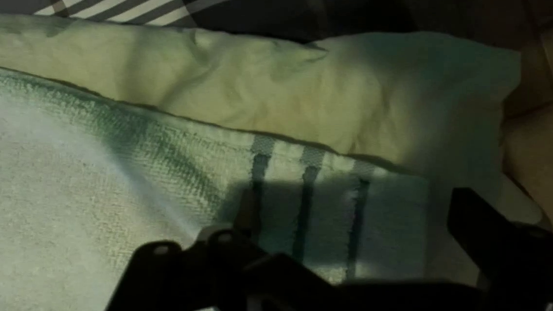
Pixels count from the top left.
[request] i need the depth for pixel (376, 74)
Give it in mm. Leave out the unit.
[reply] 176
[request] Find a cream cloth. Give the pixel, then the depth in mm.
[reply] (268, 84), 179 millimetres
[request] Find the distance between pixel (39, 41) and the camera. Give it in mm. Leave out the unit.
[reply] 198
